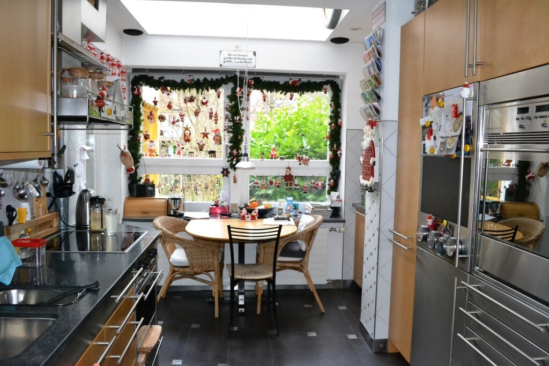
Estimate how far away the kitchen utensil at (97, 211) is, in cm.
284.1
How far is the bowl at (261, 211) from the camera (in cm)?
437.3
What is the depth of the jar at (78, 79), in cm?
234.0
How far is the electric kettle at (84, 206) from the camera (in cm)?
297.4
